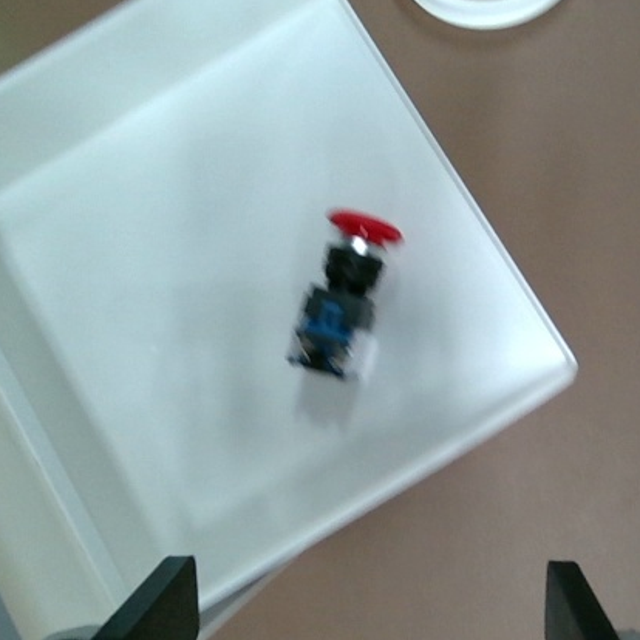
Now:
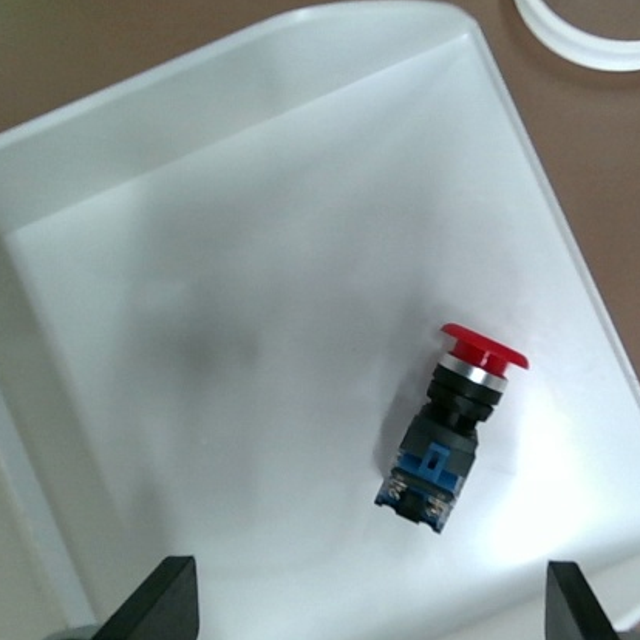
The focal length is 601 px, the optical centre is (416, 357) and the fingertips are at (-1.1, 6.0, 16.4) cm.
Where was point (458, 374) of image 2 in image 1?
[343, 250]
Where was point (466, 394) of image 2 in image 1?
[351, 263]
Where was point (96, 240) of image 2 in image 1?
[52, 196]
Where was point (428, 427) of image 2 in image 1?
[324, 293]
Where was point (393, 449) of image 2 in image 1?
[300, 318]
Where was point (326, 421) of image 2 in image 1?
[251, 315]
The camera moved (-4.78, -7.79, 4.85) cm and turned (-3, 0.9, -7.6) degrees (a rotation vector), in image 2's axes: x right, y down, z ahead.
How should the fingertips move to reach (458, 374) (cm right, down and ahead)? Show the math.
Match in image 1: (343, 250)
Lens distortion: small
With the camera's turn undone = (343, 250) rotated by (3, -0.9, 7.6) degrees = (350, 208)
Shift in y = 208 - 374 = -166 px
Pixels from centre = 208 - 357 = -149 px
Depth = (focal length * move down - pixels from centre * move ahead) / shift = (601 * (-7.79) - (-149) * 4.85) / (-166) = (-4681.79 - (-722.65)) / (-166) = -3959.14 / (-166) = 23.9 cm
Right of the camera = (x - centre x) * depth / focal length = (458 - 416) * 23.9 / 601 = 1.7 cm
Down from the camera = (y - centre y) * depth / focal length = (374 - 357) * 23.9 / 601 = 0.7 cm
Offset = (right, down, depth) - fingertips = (1.7, 0.7, 23.9) - (-1.1, 6.0, 16.4) = (2.8, -5.3, 7.5) cm
Between the fingers? no
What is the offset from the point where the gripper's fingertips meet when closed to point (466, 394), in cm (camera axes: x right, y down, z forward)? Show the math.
Match in image 1: (351, 263)
Lens distortion: small
With the camera's turn undone = (351, 263) rotated by (3, -0.9, 7.6) degrees = (356, 222)
Shift in y = 222 - 394 = -172 px
Pixels from centre = 222 - 357 = -135 px
Depth = (focal length * move down - pixels from centre * move ahead) / shift = (601 * (-7.79) - (-135) * 4.85) / (-172) = (-4681.79 - (-654.75)) / (-172) = -4027.04 / (-172) = 23.4 cm
Right of the camera = (x - centre x) * depth / focal length = (466 - 416) * 23.4 / 601 = 1.9 cm
Down from the camera = (y - centre y) * depth / focal length = (394 - 357) * 23.4 / 601 = 1.4 cm
Offset = (right, down, depth) - fingertips = (1.9, 1.4, 23.4) - (-1.1, 6.0, 16.4) = (3.0, -4.6, 7.0) cm
Between the fingers? no
